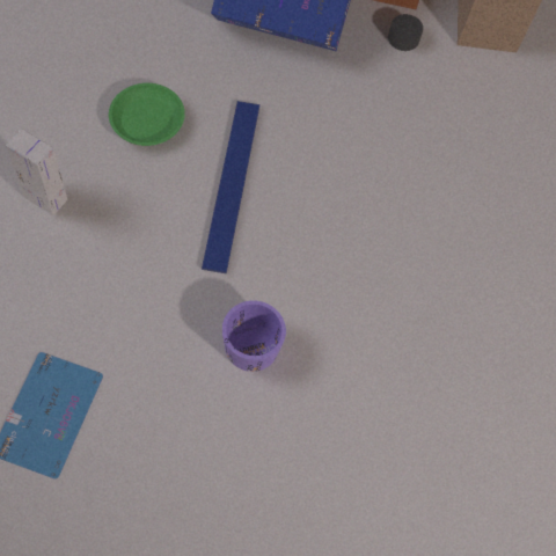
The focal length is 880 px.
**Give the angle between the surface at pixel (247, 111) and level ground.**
0 deg

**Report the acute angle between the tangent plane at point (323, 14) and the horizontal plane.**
35 deg

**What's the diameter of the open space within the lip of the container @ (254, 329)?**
0.042 metres

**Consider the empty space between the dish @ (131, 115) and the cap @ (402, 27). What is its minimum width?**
0.207 metres

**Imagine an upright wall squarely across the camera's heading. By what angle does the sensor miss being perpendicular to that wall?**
26 deg

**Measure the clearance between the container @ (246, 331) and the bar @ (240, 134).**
0.043 metres

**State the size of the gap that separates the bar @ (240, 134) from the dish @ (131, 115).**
0.041 metres

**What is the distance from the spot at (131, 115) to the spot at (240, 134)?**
0.097 metres

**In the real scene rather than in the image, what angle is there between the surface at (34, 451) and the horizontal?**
0 deg

